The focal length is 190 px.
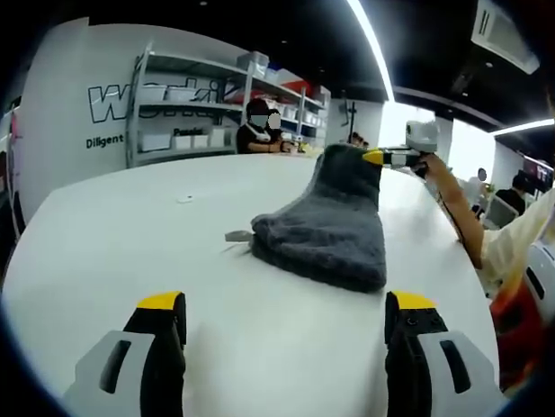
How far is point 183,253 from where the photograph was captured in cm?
21.4

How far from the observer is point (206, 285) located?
17.1 cm

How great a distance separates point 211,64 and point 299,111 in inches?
83.19

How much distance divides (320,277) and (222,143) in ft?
8.656

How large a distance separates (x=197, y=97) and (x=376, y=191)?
9.497 ft

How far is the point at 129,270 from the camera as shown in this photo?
163 mm

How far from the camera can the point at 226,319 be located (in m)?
0.138

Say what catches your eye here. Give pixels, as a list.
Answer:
- grey towel [330, 225]
- white table [119, 257]

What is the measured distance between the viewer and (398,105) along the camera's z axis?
4.298 meters

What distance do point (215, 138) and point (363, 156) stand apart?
2.434m

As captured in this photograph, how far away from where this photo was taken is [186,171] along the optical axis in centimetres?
65.6

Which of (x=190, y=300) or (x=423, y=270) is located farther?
(x=423, y=270)

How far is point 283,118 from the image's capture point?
3.267m

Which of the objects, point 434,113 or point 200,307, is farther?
point 434,113

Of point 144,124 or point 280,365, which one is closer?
point 280,365

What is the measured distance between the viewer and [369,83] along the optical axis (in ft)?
12.663

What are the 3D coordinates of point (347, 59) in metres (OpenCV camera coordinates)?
(1.444, -3.158, 2.936)

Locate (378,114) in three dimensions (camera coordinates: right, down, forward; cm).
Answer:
(306.6, -290.4, 478.2)
